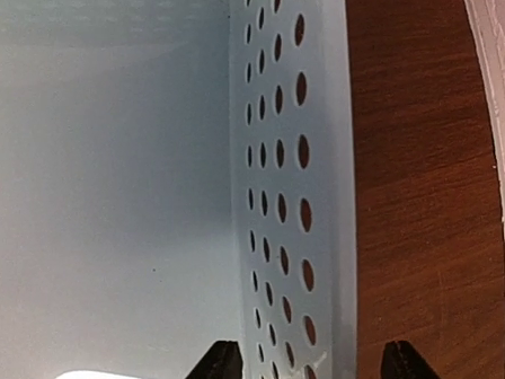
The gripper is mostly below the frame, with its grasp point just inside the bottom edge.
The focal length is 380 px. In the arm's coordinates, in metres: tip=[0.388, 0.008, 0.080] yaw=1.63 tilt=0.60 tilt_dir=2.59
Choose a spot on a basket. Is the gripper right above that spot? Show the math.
Basket: pixel (148, 199)
Going straight down, the gripper lands at: (311, 361)
Gap right in the image ~ -0.043 m
Gap up in the image ~ 0.043 m
Image right, in the arm's axes = (cos(yaw), sin(yaw)) = (cos(1.63), sin(1.63)) = (-0.059, 0.998)
Image up, in the arm's axes = (-sin(yaw), cos(yaw)) = (-0.998, -0.059)
Move = gap right * image right + gap up * image up = -0.043 * (-0.059, 0.998) + 0.043 * (-0.998, -0.059) = (-0.040, -0.045) m
New position = tip + move = (0.388, 0.008) + (-0.040, -0.045) = (0.348, -0.037) m
Length of the move = sqrt((-0.040)**2 + (-0.045)**2) = 0.060 m
Lined up (within 0.02 m)? 0.060 >= 0.02, so no
